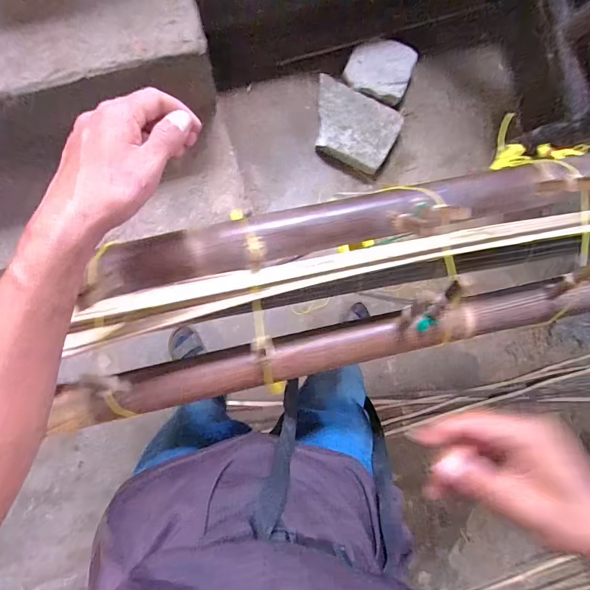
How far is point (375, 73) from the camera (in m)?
1.162
